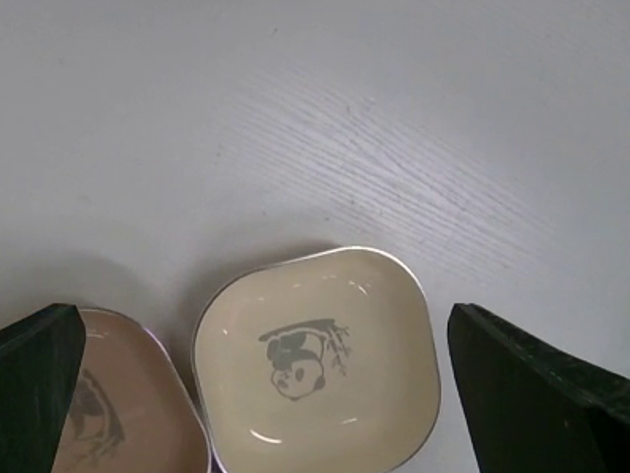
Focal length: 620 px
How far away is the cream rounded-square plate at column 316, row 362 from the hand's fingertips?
~25.2 centimeters

